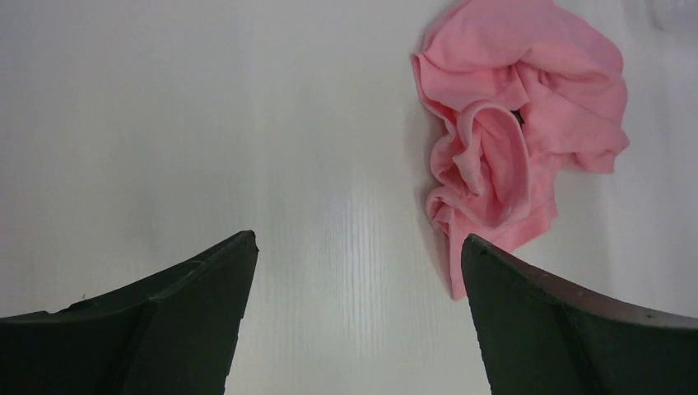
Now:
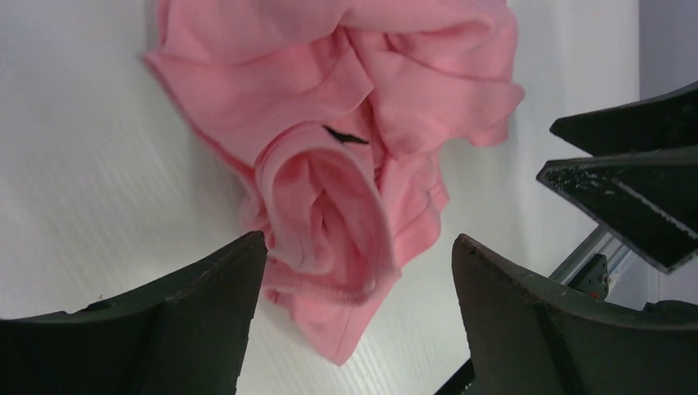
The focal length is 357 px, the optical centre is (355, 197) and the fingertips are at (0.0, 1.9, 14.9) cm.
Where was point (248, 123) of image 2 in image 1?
[455, 97]
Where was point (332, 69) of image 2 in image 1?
[505, 88]
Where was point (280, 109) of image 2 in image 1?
[473, 95]
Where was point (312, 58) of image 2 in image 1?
[493, 81]
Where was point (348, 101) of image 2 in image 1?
[511, 105]
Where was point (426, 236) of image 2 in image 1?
[540, 225]
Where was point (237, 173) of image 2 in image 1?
[444, 118]
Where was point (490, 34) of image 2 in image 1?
[608, 84]
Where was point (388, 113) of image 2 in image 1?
[533, 120]
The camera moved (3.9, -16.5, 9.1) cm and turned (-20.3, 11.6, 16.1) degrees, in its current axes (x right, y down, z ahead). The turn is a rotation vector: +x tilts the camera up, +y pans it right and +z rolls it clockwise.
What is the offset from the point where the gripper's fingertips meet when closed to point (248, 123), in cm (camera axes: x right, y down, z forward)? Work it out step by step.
In image 1: (455, 97)
Lens distortion: small
With the camera's turn undone = (455, 97) rotated by (20.3, -11.6, -16.1) degrees = (336, -74)
Shift in y = -74 - 123 = -197 px
Pixels from centre = -74 - 197 = -271 px
Depth = (focal length × move down - pixels from centre × move ahead) / shift = (357 × (-16.5) - (-271) × 9.1) / (-197) = (-5890.5 - (-2466.1)) / (-197) = -3424.4 / (-197) = 17.4 cm
Right of the camera = (x - centre x) × depth / focal length = (248 - 355) × 17.4 / 357 = -5.2 cm
Down from the camera = (y - centre y) × depth / focal length = (123 - 197) × 17.4 / 357 = -3.6 cm
From the fingertips = (right, down, depth) - fingertips = (-5.2, -3.6, 17.4) - (0.0, 1.9, 14.9) = (-5.2, -5.5, 2.5) cm
Would closing now pinch that exact spot? no
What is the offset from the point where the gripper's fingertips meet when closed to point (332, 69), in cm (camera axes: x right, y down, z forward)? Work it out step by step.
In image 1: (505, 88)
Lens distortion: small
With the camera's turn undone = (505, 88) rotated by (20.3, -11.6, -16.1) degrees = (388, -97)
Shift in y = -97 - 69 = -166 px
Pixels from centre = -97 - 197 = -294 px
Depth = (focal length × move down - pixels from centre × move ahead) / shift = (357 × (-16.5) - (-294) × 9.1) / (-166) = (-5890.5 - (-2675.4)) / (-166) = -3215.1 / (-166) = 19.4 cm
Right of the camera = (x - centre x) × depth / focal length = (332 - 355) × 19.4 / 357 = -1.2 cm
Down from the camera = (y - centre y) × depth / focal length = (69 - 197) × 19.4 / 357 = -7.0 cm
From the fingertips = (right, down, depth) - fingertips = (-1.2, -7.0, 19.4) - (0.0, 1.9, 14.9) = (-1.2, -8.9, 4.5) cm
Would closing now pinch that exact spot? no
